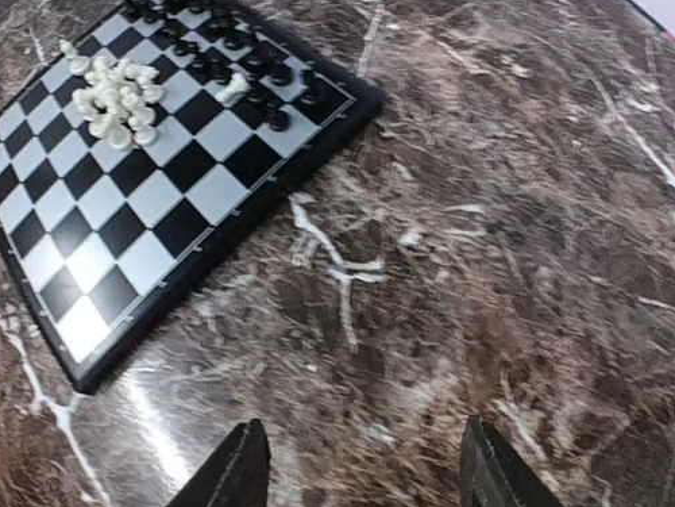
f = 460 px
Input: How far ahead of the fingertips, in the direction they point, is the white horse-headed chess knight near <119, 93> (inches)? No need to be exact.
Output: 10 in
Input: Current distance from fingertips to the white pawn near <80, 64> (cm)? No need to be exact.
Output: 39 cm
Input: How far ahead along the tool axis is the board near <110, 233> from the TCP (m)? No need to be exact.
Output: 0.18 m
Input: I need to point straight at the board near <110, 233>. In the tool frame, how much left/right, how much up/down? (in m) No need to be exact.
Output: 0.17 m left / 0.05 m down
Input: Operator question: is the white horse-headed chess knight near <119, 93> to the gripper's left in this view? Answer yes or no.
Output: yes
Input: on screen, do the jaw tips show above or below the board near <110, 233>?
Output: below
